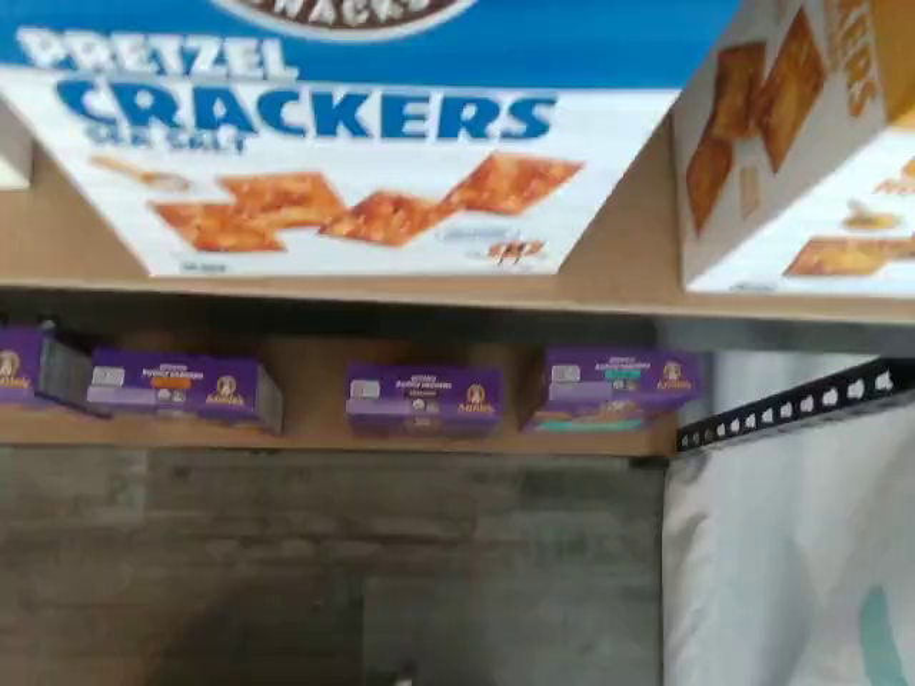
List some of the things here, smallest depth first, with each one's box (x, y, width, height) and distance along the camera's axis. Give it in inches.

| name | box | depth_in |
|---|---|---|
| blue pretzel cracker box | [0, 0, 738, 276] | 7.6 |
| white cracker box | [673, 0, 242, 296] | 8.7 |
| black perforated metal strip | [678, 359, 237, 95] | 21.6 |
| purple snack box | [0, 327, 99, 87] | 28.8 |
| purple snack box | [87, 349, 196, 84] | 29.0 |
| purple snack box | [346, 364, 156, 72] | 29.2 |
| purple snack box | [525, 349, 176, 84] | 29.9 |

